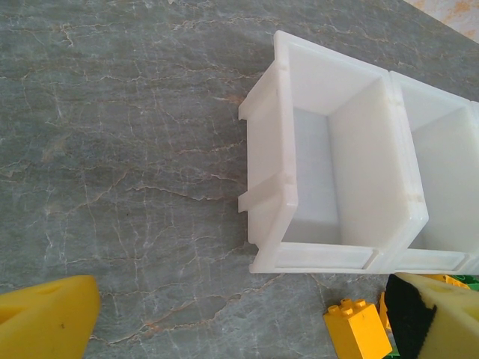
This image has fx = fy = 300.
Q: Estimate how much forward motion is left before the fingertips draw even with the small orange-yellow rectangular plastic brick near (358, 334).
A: 3.3 in.
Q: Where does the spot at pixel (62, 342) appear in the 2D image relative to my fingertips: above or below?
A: Below.
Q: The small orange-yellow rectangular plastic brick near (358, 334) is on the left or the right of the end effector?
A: Right.
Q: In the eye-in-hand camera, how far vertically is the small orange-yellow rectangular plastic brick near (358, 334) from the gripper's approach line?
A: Down: 5.4 in.
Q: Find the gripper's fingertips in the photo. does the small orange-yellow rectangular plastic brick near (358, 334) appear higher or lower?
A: Lower.
